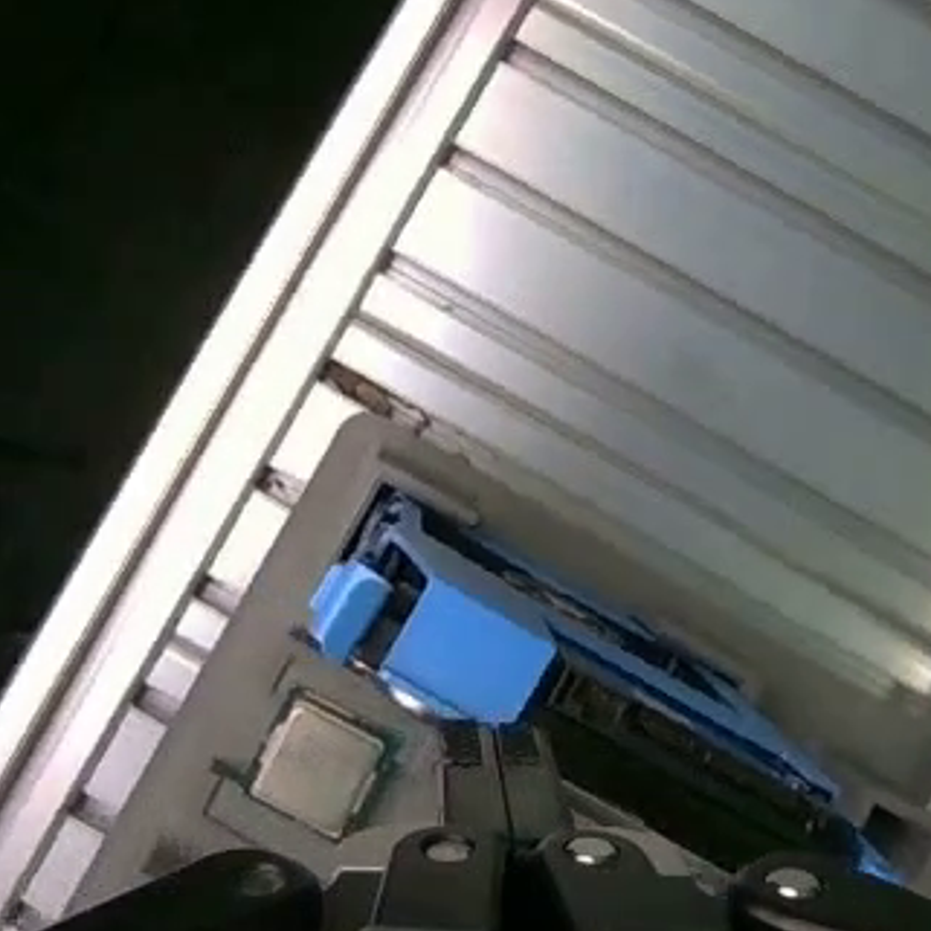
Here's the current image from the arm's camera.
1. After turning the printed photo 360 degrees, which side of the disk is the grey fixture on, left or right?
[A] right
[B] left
B
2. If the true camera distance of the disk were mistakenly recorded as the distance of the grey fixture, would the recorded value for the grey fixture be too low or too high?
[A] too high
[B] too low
B
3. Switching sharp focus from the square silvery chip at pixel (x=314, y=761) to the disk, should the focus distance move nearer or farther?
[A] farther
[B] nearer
B
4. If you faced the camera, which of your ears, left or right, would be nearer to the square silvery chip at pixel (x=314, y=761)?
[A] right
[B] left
A
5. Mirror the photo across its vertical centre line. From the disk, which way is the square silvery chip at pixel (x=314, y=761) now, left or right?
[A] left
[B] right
B
